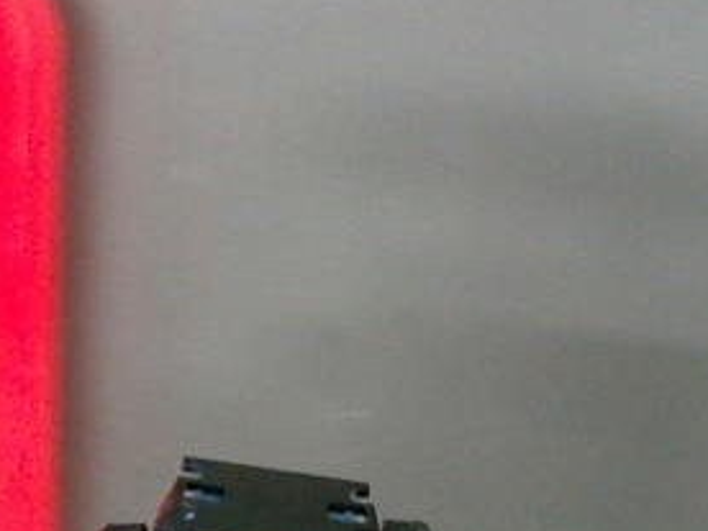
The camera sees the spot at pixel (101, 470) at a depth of 41.9 cm.
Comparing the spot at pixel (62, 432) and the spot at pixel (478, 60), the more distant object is the spot at pixel (62, 432).
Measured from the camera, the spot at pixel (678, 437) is 40.1 cm away.
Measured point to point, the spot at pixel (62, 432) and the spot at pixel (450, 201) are 18.7 cm apart.
